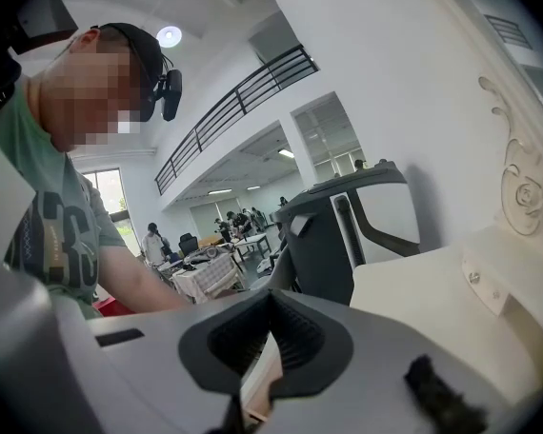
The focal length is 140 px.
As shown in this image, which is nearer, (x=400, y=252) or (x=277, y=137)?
(x=400, y=252)

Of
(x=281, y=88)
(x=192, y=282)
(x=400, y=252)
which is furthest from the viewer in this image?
(x=281, y=88)

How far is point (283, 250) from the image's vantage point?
86.4 centimetres

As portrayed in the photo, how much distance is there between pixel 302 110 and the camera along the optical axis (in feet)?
7.035

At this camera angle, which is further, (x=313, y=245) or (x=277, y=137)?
(x=277, y=137)

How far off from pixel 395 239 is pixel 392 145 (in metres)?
1.850

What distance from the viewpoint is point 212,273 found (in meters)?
1.618

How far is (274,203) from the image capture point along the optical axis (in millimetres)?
5425

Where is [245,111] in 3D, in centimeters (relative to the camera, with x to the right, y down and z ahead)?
(-54.5, -221.1, 260.8)

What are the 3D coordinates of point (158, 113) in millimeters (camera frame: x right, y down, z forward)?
(-4000, -3687, 3663)

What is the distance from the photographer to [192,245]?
10.736 feet

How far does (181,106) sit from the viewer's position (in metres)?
3.333

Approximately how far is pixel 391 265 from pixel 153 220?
5.982 m

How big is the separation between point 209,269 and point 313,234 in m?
1.444

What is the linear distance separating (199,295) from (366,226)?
5.635 feet

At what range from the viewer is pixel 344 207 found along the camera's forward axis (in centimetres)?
56.8

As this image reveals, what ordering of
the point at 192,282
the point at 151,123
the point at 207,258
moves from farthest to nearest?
the point at 151,123 → the point at 207,258 → the point at 192,282

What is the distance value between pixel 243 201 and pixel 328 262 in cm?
542.6

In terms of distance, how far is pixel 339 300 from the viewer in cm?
66.4

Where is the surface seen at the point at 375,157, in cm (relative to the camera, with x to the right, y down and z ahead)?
(144.0, -82.2, 165.9)

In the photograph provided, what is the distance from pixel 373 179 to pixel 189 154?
14.762 ft

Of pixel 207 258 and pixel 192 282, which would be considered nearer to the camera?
pixel 192 282

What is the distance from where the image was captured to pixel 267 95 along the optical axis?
94.49 inches
